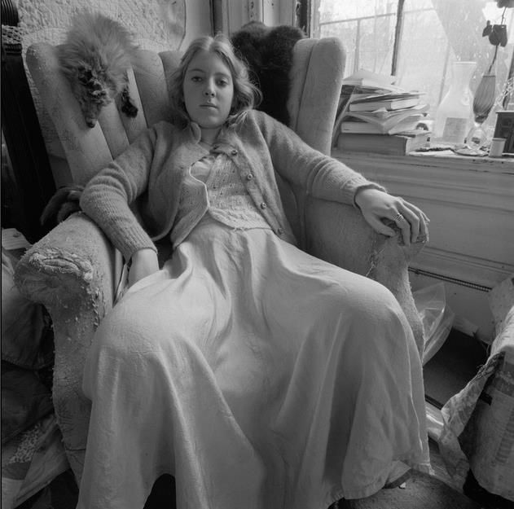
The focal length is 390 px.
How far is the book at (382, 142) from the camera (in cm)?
158.8
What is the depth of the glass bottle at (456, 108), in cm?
163.1
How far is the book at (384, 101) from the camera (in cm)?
151.9
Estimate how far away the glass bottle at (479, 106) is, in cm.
147.6
